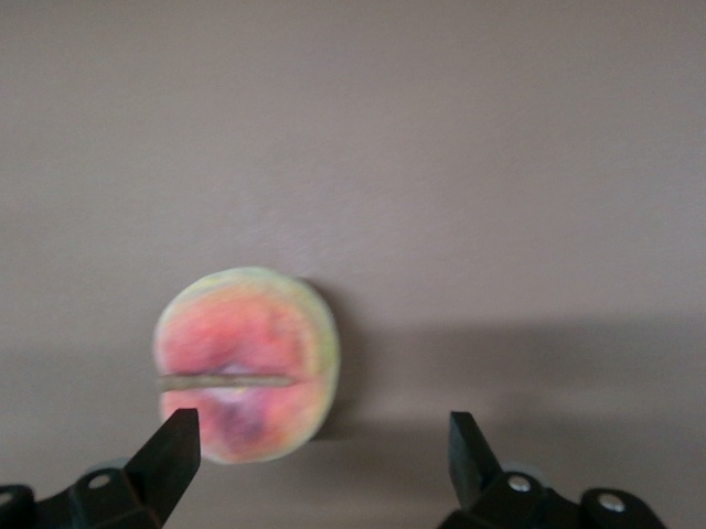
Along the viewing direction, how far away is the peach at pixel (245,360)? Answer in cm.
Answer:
Approx. 16.1 cm
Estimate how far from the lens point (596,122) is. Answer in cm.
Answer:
Approx. 21.1 cm
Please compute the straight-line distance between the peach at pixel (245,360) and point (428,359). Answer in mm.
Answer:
Approx. 97 mm
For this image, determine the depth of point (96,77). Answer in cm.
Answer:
Approx. 25.4 cm
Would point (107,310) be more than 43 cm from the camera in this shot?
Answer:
No
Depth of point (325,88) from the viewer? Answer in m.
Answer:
Approx. 0.233 m
